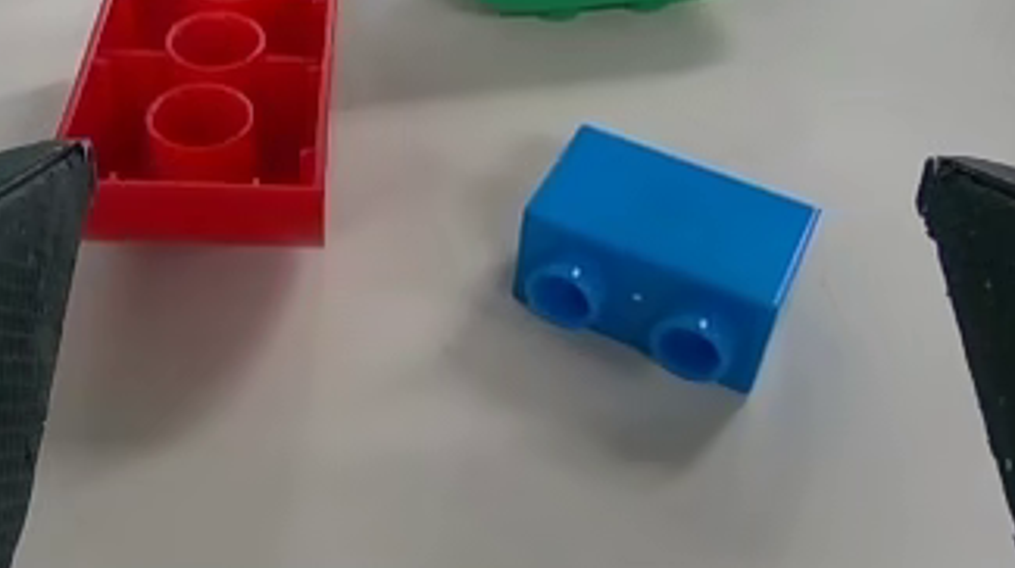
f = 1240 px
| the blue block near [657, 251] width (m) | 0.031 |
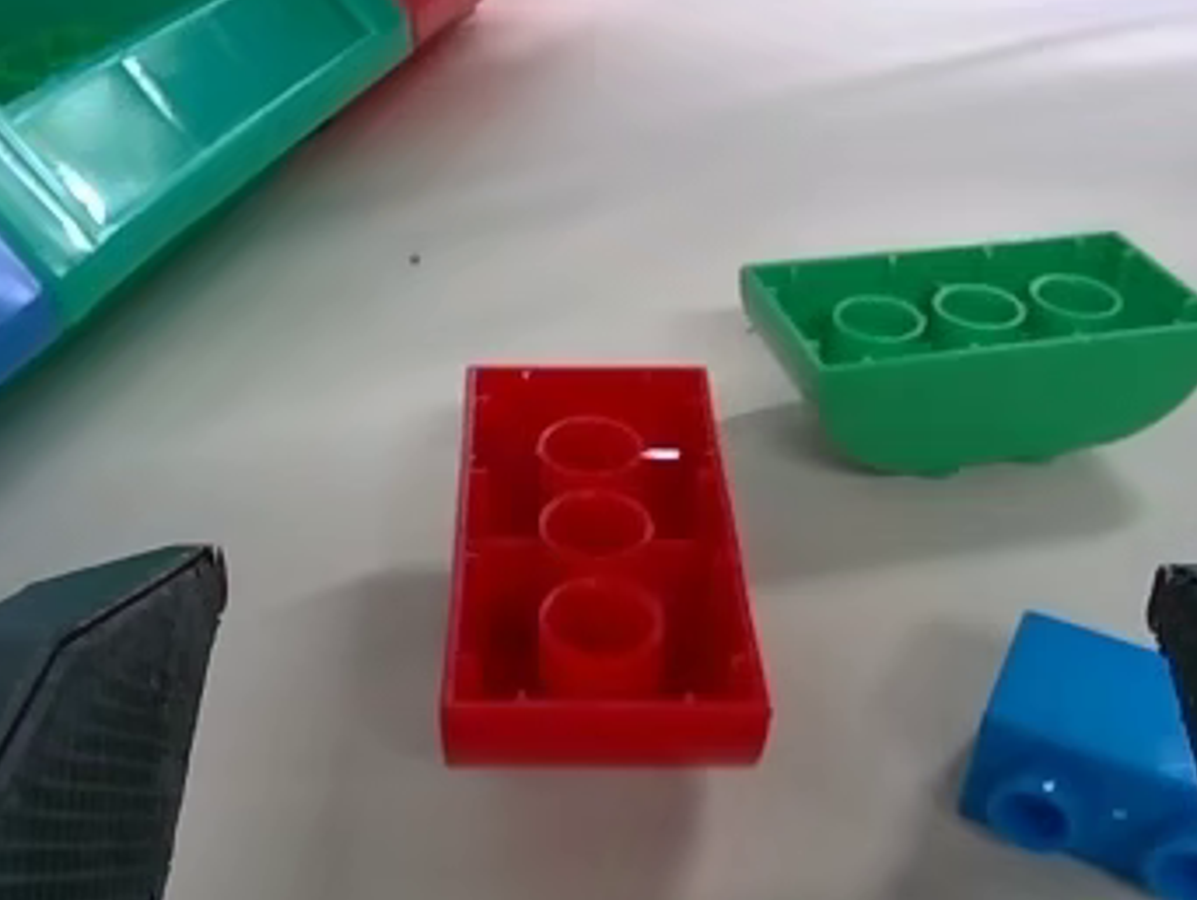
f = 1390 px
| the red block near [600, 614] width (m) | 0.030 |
